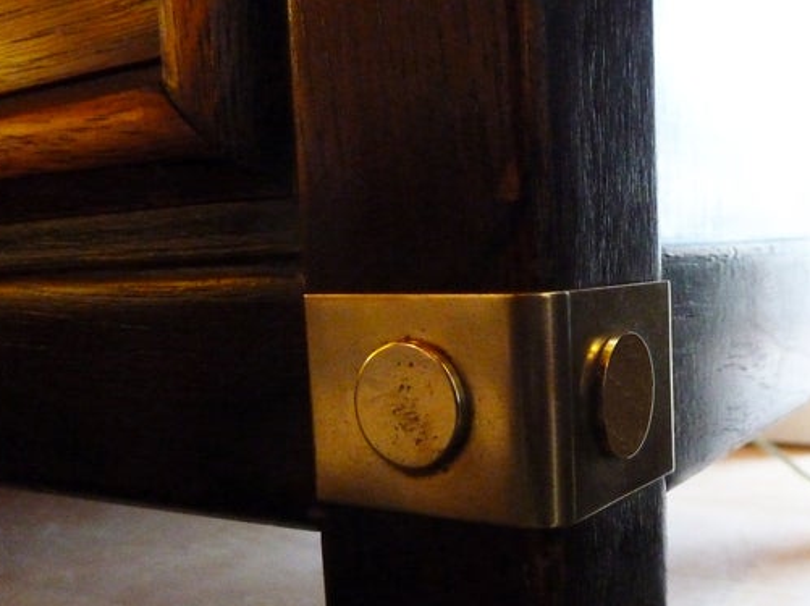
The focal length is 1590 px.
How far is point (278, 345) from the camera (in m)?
0.278
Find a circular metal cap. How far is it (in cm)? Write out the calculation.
Position in the image: (411, 404)
Endpoints: (390, 343), (432, 467)
Apparent span = sqrt((432 - 390)**2 + (467 - 343)**2) = 131 px
True span ~ 2.0 cm
Distance from the camera = focal length * true span / apparent span = 1590 * 2.0 / 131 = 24.3 cm
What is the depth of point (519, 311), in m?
0.238
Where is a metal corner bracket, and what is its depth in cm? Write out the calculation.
Position in the image: (492, 401)
Endpoints: (314, 404), (670, 398)
Apparent span = sqrt((670 - 314)**2 + (404 - 398)**2) = 356 px
True span ~ 5.5 cm
Distance from the camera = focal length * true span / apparent span = 1590 * 5.5 / 356 = 24.6 cm
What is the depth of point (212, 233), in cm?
28.6
